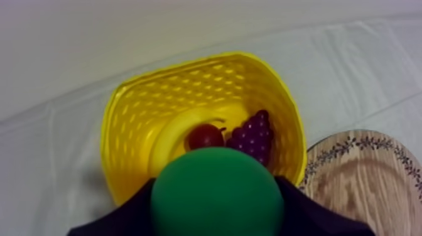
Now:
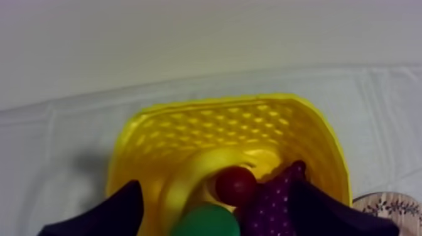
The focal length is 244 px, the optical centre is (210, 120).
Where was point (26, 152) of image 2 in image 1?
[33, 149]
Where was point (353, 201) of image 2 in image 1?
[321, 140]
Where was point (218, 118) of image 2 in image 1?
[184, 81]
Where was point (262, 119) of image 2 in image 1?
[221, 78]
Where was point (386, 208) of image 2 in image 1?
[356, 144]
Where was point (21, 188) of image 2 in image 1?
[32, 181]
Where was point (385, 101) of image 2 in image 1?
[341, 51]
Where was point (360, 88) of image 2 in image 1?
[314, 44]
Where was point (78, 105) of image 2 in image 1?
[73, 99]
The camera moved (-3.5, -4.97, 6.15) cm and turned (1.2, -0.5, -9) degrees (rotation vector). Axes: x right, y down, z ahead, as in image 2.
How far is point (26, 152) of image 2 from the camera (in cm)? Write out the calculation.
In image 1: (33, 149)
Lens distortion: too large to triangulate
Depth by eye: about 35.7 cm
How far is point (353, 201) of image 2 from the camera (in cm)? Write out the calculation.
In image 1: (321, 140)
Lens distortion: too large to triangulate
Depth by eye: about 29.0 cm
